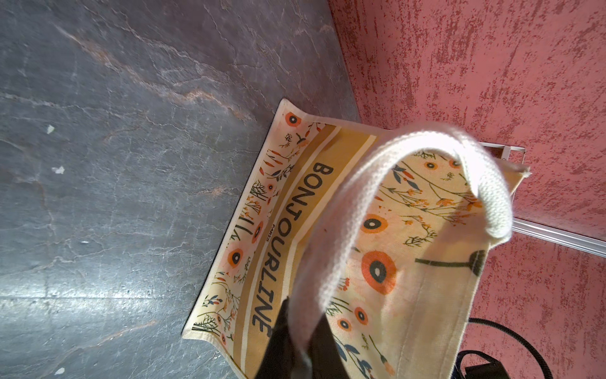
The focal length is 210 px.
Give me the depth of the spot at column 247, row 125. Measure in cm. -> 30.0 cm
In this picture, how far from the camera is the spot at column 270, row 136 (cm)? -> 33.5 cm
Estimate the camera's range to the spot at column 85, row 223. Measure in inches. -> 7.4 in
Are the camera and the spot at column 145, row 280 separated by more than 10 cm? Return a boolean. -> True
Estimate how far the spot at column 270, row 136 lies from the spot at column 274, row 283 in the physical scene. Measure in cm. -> 20.1 cm
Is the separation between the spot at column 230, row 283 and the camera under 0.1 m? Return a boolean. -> False
